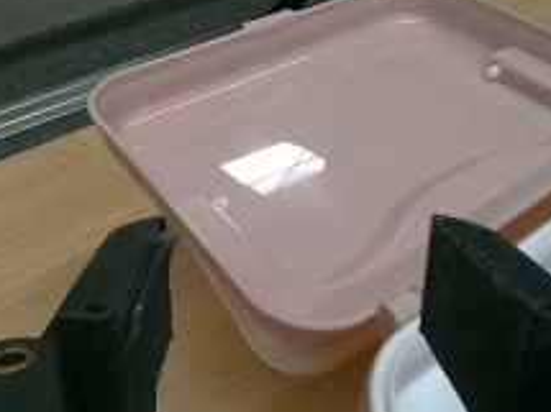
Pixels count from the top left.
### How far does the camera sit from pixel (157,101)? Answer in a sentence.
The estimated depth of pixel (157,101) from the camera is 26.0 cm.

### Can you tell how far pixel (342,285) is from the camera? Answer in a sentence.
The depth of pixel (342,285) is 18.8 cm.

### Which of pixel (380,47) and pixel (398,303) is at the front, depth-wise? Answer in a sentence.
Looking at pixel (380,47) and pixel (398,303), what sits nearer the lens is pixel (398,303).

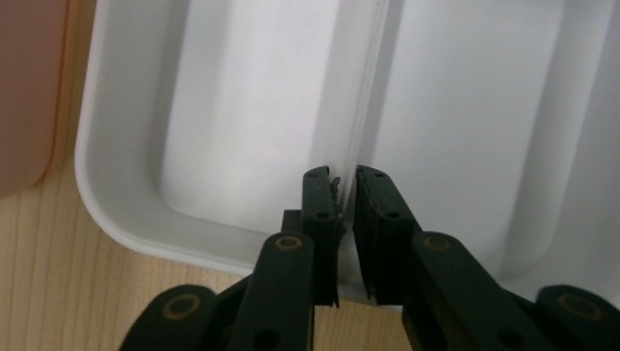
### How far does the camera sit from pixel (161,54)? Answer in a sentence.
The estimated depth of pixel (161,54) from the camera is 11.2 cm.

### Can you tell how far pixel (380,309) is from the camera? Answer in a sentence.
The depth of pixel (380,309) is 11.6 cm.

### Which of pixel (97,160) and pixel (60,236) is at the front, depth-wise? Answer in a sentence.
Looking at pixel (97,160) and pixel (60,236), what sits nearer the lens is pixel (97,160).

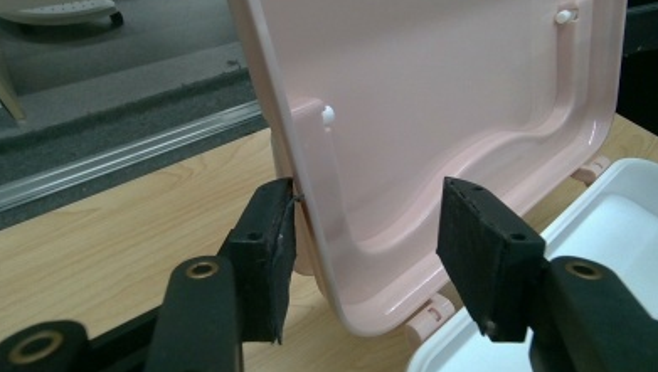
### How far does the camera sit from pixel (115,241)? Answer in a sentence.
The estimated depth of pixel (115,241) from the camera is 28.9 cm.

### Can you tell how far pixel (318,356) is from the camera? Answer in a sentence.
The depth of pixel (318,356) is 24.8 cm.

### Which of pixel (426,79) and pixel (297,332) is at the front, depth-wise? Answer in a sentence.
Looking at pixel (426,79) and pixel (297,332), what sits nearer the lens is pixel (426,79).

